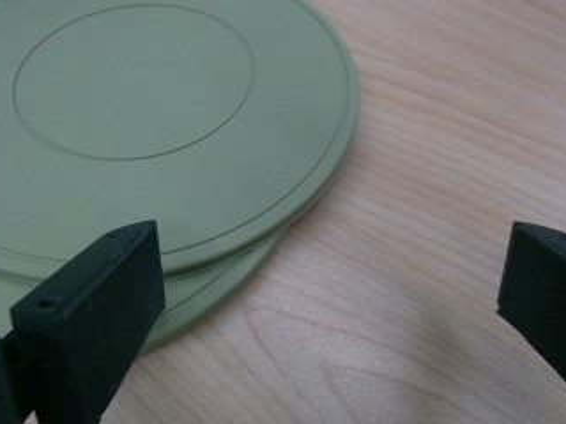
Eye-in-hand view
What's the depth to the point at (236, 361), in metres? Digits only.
0.107
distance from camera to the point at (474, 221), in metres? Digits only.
0.132
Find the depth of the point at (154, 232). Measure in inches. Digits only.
3.2
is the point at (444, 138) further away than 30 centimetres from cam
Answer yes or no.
No
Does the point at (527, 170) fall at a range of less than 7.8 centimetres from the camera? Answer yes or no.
No
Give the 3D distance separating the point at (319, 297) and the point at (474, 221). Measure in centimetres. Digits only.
6.2
